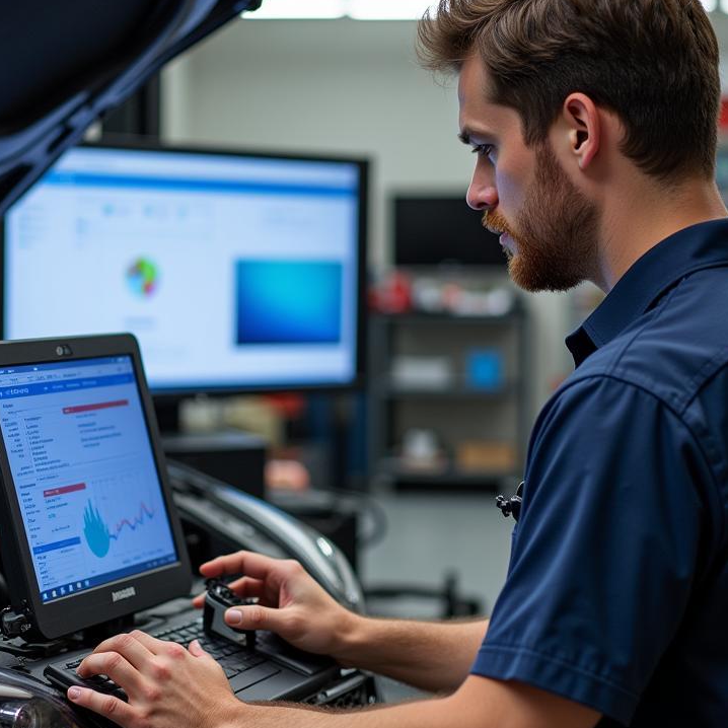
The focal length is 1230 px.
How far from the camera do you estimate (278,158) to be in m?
2.90

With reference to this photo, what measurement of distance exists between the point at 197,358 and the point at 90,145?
52 centimetres

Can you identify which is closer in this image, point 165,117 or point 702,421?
point 702,421

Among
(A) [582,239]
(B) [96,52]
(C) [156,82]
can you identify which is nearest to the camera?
(A) [582,239]

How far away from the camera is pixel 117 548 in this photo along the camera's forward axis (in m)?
1.50

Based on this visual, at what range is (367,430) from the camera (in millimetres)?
8926

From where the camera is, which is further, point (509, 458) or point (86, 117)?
point (509, 458)

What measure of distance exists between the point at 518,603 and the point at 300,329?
2011mm

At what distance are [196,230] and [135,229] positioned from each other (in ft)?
0.52

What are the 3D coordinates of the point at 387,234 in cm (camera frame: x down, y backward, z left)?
(-103, -986, -19)

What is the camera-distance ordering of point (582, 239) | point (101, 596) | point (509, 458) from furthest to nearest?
point (509, 458), point (101, 596), point (582, 239)

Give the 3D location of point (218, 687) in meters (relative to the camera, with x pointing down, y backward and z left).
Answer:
(0.32, -1.20, 0.14)

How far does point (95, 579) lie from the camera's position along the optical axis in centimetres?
143

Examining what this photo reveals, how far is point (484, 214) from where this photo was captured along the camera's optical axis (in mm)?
1364

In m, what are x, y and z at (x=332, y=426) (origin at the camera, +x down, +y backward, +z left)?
(0.43, -8.45, 0.22)

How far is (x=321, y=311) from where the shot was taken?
304 cm

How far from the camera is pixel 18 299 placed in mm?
2517

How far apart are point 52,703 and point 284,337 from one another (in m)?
1.80

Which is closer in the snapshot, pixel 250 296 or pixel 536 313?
pixel 250 296

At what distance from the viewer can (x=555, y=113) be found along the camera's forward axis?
1.17 metres

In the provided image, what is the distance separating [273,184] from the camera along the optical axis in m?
2.90

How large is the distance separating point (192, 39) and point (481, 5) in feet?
2.82

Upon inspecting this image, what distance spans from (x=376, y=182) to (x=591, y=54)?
8791 mm
